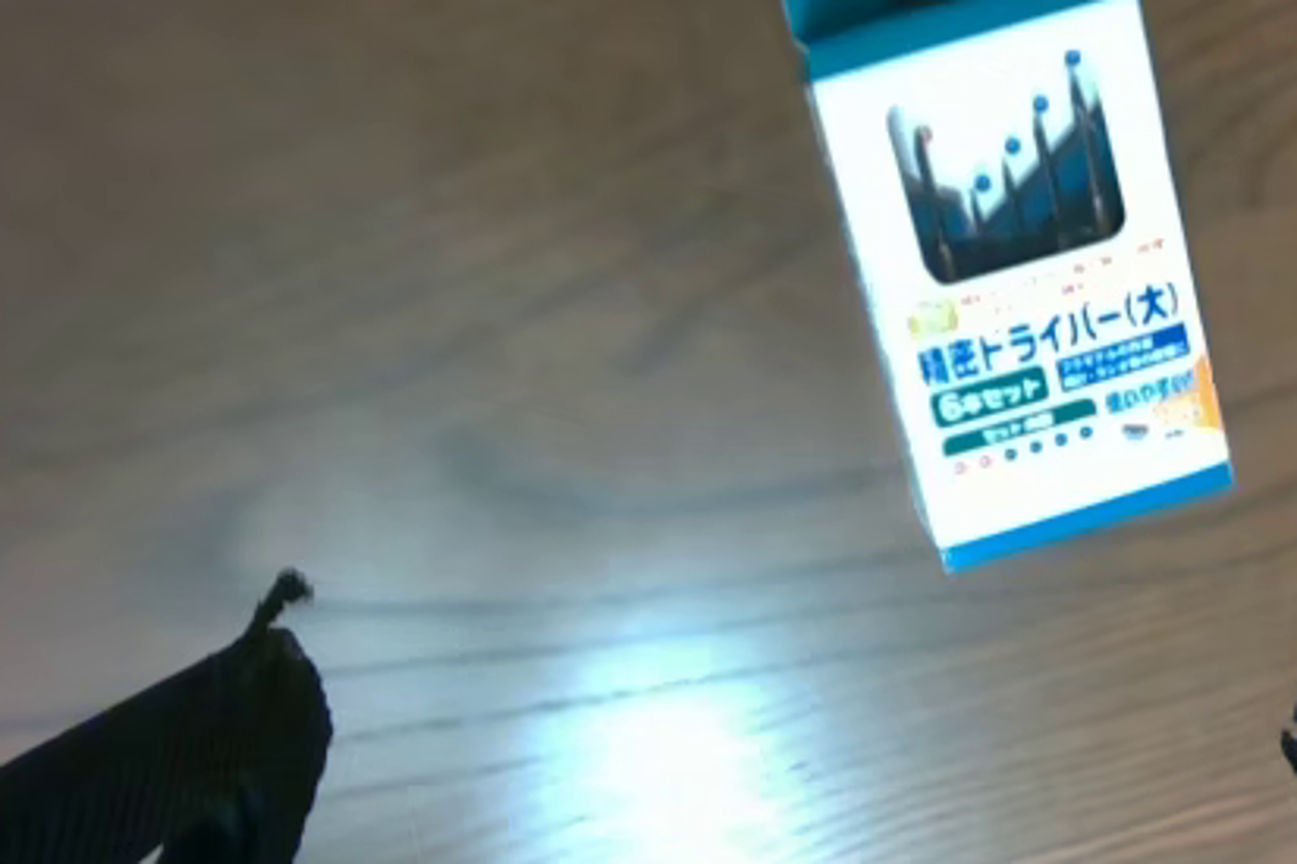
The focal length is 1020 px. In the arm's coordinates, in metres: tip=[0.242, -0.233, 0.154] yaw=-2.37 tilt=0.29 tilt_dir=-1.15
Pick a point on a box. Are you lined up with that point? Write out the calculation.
Box: pixel (968, 29)
Where the gripper would land: (737, 375)
Error right in the picture ~ 0.051 m
Error up in the picture ~ 0.083 m
Picture right, in the arm's axes = (cos(yaw), sin(yaw)) = (cos(-2.37), sin(-2.37)) = (-0.717, -0.697)
Picture up, in the arm's axes = (-sin(yaw), cos(yaw)) = (0.697, -0.717)
Move = error right * picture right + error up * picture up = 0.051 * (-0.717, -0.697) + 0.083 * (0.697, -0.717) = (0.021, -0.095) m
Goal = tip + move = (0.242, -0.233) + (0.021, -0.095) = (0.263, -0.328) m
Distance to move = sqrt(0.021**2 + (-0.095)**2) = 0.097 m
Lined up (within 0.02 m)? 0.097 >= 0.02, so no
